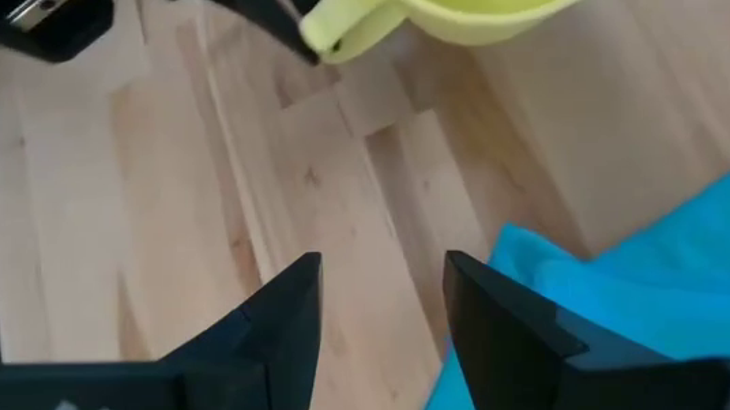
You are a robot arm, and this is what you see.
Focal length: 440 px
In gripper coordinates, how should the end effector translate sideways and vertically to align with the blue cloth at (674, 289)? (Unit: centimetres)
Right: 13.3 centimeters, then down: 5.0 centimeters.
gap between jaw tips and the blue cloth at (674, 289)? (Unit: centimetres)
15.7 centimeters.
